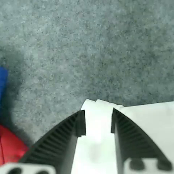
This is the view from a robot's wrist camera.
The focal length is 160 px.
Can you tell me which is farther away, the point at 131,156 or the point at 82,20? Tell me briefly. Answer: The point at 82,20, I'd say.
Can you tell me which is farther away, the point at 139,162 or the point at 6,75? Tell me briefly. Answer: The point at 6,75, I'd say.
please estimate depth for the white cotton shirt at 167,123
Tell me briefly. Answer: About 15.6 cm from the camera.
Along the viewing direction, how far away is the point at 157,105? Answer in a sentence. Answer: The depth is 15.7 cm.
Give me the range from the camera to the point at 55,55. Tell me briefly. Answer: Roughly 17.6 cm.
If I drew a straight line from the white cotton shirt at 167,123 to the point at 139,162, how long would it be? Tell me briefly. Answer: Best guess: 10.0 cm.
